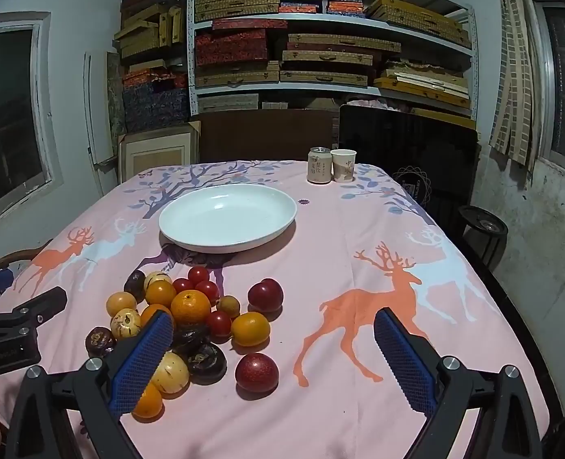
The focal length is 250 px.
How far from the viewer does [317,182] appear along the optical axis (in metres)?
0.67

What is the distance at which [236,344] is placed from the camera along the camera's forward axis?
0.25 m

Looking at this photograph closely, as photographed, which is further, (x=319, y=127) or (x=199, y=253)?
(x=319, y=127)

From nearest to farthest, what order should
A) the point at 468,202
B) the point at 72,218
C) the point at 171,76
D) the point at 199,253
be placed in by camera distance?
the point at 199,253 < the point at 72,218 < the point at 468,202 < the point at 171,76

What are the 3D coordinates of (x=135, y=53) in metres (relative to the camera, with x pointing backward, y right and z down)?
(-1.224, -1.029, -1.280)

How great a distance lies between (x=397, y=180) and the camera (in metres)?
1.43

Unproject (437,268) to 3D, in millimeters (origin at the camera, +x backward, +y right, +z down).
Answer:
(-345, 250, 59)

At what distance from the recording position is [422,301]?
0.29 m

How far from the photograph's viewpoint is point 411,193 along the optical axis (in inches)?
57.35

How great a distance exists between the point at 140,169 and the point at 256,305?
5.359 feet

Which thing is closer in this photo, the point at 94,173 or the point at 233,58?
the point at 233,58

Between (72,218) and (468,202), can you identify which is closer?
(72,218)

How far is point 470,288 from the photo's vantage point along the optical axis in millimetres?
287

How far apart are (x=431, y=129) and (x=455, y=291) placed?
138.5 centimetres

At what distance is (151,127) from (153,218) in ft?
4.73

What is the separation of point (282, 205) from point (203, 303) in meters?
0.29

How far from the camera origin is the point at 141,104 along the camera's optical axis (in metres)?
1.47

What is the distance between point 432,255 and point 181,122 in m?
1.70

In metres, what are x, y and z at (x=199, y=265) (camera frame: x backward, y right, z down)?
(-0.367, -0.128, 0.054)

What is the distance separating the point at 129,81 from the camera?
1374 millimetres

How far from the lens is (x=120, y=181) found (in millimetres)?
1504

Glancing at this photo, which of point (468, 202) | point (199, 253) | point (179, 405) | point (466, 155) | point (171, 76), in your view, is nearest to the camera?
point (179, 405)

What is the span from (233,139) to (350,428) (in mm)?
1563
